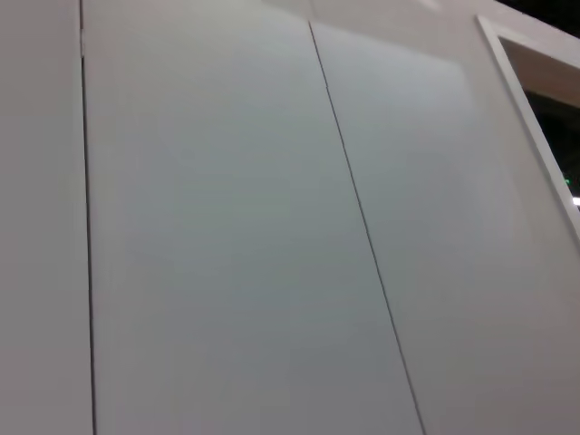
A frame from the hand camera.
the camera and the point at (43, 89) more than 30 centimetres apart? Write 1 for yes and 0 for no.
1
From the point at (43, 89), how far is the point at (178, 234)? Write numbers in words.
Twenty-three centimetres
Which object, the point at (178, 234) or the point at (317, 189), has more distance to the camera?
The point at (317, 189)
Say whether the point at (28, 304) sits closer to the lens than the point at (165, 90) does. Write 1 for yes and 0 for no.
1
